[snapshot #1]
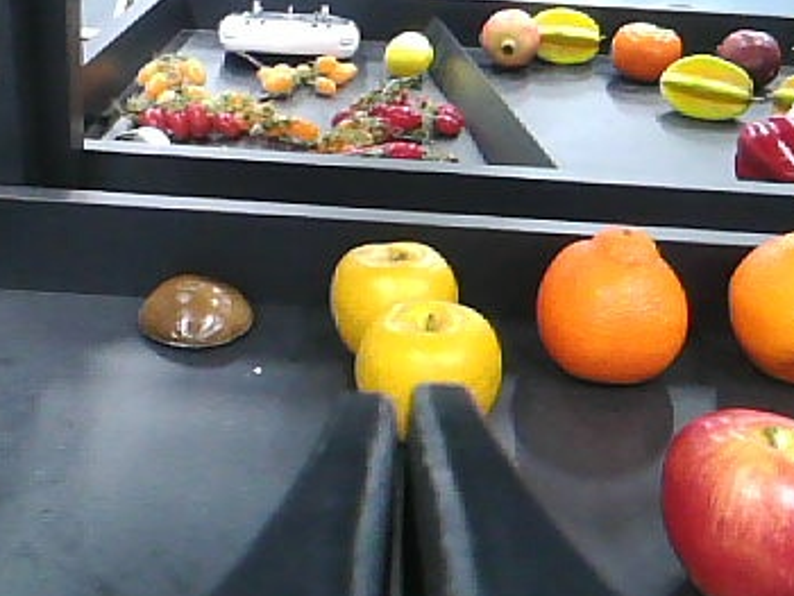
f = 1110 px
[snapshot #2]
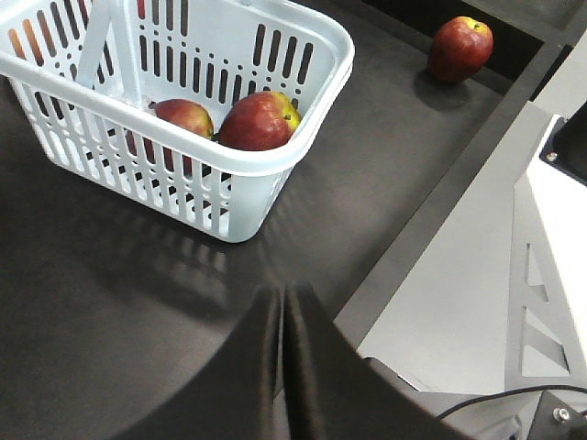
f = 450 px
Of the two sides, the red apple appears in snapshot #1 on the right.
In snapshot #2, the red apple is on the right.
